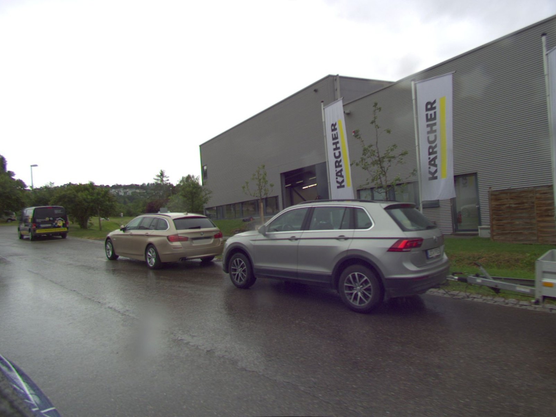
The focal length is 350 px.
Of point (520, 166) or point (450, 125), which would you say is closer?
point (450, 125)

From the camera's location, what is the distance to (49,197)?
3096 centimetres

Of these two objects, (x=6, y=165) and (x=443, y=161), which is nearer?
(x=443, y=161)

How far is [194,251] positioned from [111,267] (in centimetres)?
406

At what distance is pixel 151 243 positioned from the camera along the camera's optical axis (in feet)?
31.8

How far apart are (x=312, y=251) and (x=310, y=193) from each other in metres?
37.1

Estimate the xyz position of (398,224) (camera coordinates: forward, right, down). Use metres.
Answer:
(4.72, 1.67, 0.21)

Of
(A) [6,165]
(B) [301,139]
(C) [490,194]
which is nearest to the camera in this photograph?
(C) [490,194]

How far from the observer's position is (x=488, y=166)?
1389 centimetres

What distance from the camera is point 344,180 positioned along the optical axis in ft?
45.2

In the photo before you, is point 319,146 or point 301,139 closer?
point 319,146

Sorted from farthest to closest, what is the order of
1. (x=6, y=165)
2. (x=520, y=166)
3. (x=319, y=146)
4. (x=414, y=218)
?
(x=6, y=165), (x=319, y=146), (x=520, y=166), (x=414, y=218)

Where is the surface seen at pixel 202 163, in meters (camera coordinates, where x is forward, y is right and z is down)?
(37.85, -8.11, -4.76)

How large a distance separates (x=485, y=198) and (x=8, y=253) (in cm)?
1915

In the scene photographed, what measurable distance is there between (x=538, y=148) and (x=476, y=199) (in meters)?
4.06

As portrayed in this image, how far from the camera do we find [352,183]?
1335 centimetres

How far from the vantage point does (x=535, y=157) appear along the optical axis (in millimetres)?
12530

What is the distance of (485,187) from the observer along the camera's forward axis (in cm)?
1401

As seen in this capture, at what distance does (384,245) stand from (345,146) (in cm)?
928

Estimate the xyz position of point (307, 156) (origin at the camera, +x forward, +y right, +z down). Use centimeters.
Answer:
(2323, 200, -340)

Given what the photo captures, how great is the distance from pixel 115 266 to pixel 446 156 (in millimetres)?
10520

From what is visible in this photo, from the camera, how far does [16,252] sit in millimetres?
14430

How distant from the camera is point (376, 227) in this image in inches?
192
